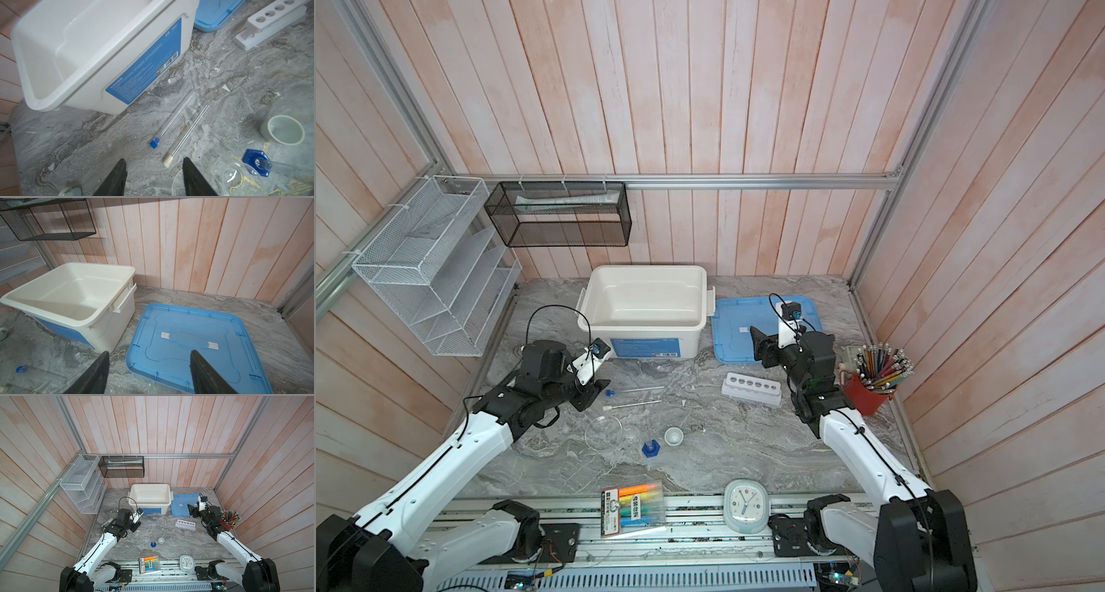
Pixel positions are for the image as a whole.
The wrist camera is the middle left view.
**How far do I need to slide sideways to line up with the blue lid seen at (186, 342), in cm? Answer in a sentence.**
Measured sideways from the fingers, the position of the blue lid seen at (186, 342) is 11.7 cm right.

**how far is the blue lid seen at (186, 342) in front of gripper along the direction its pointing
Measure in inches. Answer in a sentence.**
Projected onto the approach axis, the distance from the fingertips to the blue lid seen at (186, 342) comes to 6.8 in.

